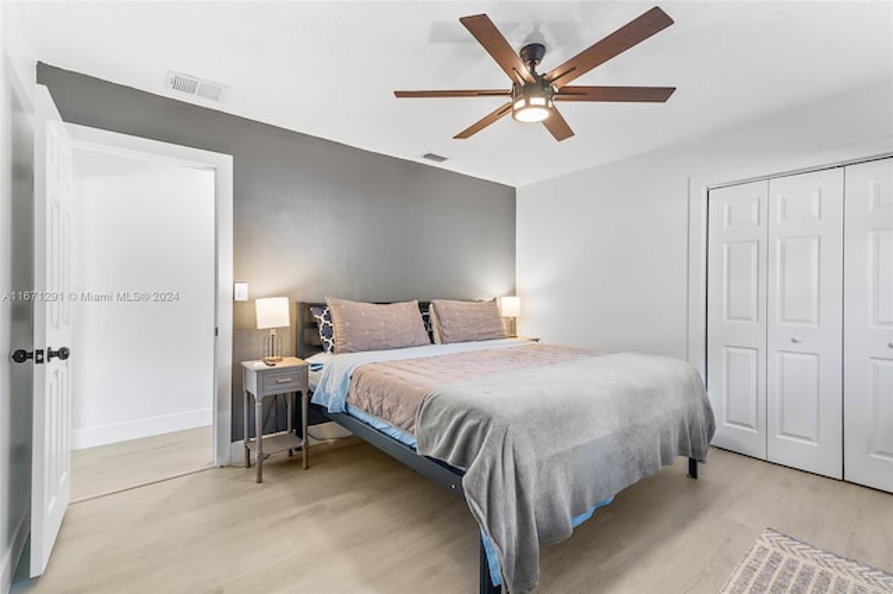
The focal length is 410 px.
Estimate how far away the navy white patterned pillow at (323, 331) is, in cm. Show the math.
Edge pixels: (318, 305), (333, 353)
Physical size ≈ 39.8 cm
Size in pixels = √((333 − 318)² + (353 − 305)²) = 50 px
Depth = focal length × physical size / size in pixels = 410 × 39.8 / 50 = 326.4 cm
